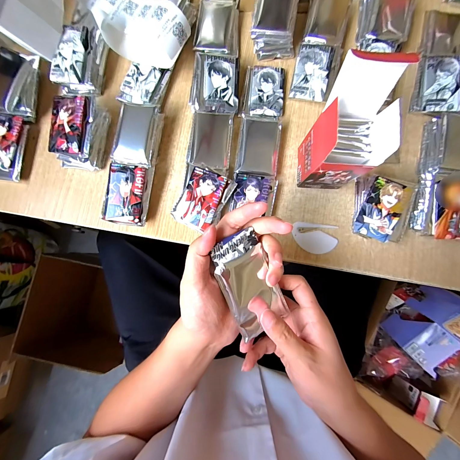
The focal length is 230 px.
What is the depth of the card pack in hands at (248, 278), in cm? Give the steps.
Endpoints: (222, 239), (262, 331)
Actual span ≈ 10.9 cm
Apparent span = √((262 - 222)² + (331 - 239)²) = 100 px
Depth = focal length × actual span / apparent span = 230 × 10.9 / 100 = 25.1 cm
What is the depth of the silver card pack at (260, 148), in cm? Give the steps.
Endpoints: (261, 119), (254, 174)
Actual span ≈ 8.7 cm
Apparent span = √((261 - 254)² + (174 - 119)²) = 55 px
Depth = focal length × actual span / apparent span = 230 × 8.7 / 55 = 36.4 cm
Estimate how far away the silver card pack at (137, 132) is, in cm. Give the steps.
Endpoints: (143, 106), (131, 165)
Actual span ≈ 9.3 cm
Apparent span = √((143 - 131)² + (165 - 106)²) = 60 px
Depth = focal length × actual span / apparent span = 230 × 9.3 / 60 = 35.6 cm
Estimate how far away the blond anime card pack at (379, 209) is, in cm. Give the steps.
Endpoints: (383, 177), (383, 243)
Actual span ≈ 9.7 cm
Apparent span = 243 - 177 = 66 px
Depth = focal length × actual span / apparent span = 230 × 9.7 / 66 = 33.8 cm
